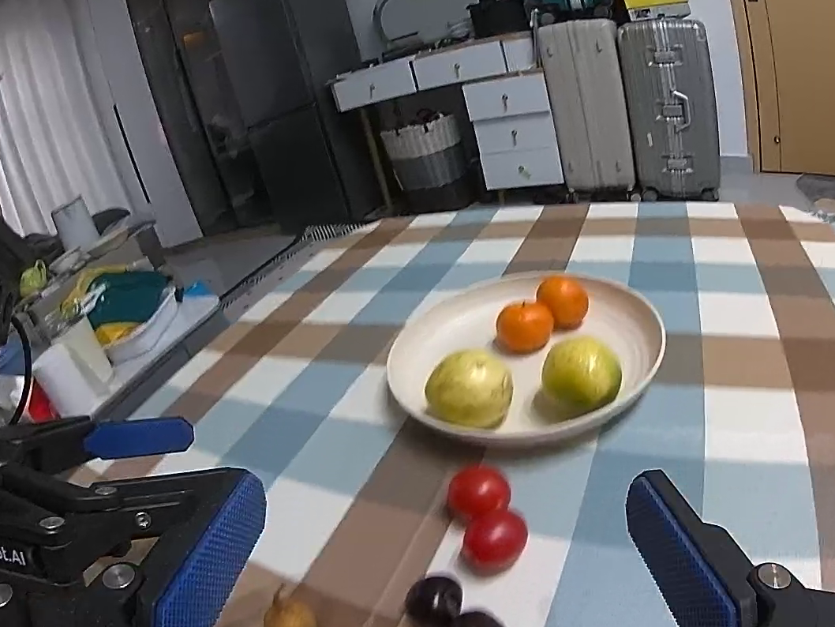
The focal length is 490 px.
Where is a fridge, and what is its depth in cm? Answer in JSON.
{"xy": [286, 32], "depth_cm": 184.1}
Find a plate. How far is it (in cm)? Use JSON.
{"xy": [623, 317], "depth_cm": 35.7}
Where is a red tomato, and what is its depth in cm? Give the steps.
Location: (478, 489)
Endpoints: (447, 500), (506, 480)
Apparent size = √((506 - 447)² + (500 - 480)²) = 62 px
True size ≈ 3.2 cm
Depth = focal length · true size / apparent size = 490 · 3.2 / 62 = 25.3 cm
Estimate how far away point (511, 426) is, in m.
0.300
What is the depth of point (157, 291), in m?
0.845
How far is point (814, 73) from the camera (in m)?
1.461
